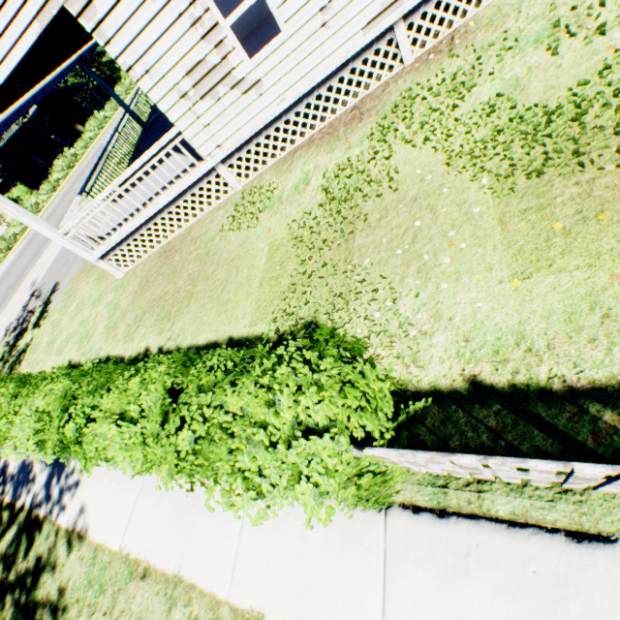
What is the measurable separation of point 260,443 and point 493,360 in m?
2.52

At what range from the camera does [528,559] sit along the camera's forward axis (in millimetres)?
2367

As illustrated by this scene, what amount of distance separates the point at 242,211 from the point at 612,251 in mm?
6887

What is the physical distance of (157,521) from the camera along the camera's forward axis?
4.43m

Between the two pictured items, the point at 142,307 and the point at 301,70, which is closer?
the point at 301,70

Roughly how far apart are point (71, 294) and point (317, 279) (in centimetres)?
1186

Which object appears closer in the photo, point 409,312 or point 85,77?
point 409,312

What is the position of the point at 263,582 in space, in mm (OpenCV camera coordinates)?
(-498, 2893, 3289)

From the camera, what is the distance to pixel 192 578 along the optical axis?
12.2ft

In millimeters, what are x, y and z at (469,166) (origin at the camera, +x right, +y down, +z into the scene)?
(2370, -2139, 4609)

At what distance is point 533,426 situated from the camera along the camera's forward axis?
2807mm

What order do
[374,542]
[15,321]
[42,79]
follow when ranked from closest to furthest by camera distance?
[374,542]
[42,79]
[15,321]

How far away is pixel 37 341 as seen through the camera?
11625 millimetres

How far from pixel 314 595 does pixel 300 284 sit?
12.9ft

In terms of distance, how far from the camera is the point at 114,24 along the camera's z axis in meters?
5.75

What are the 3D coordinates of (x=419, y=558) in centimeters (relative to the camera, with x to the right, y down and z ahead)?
(96, 217, 271)

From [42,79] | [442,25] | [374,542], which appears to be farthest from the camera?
[42,79]

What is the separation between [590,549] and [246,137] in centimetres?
867

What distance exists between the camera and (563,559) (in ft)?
7.47

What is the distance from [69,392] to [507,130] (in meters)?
7.27

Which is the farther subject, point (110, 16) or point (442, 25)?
point (442, 25)

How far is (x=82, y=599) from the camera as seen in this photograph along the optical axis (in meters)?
4.46

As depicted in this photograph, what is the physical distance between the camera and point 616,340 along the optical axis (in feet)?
9.15
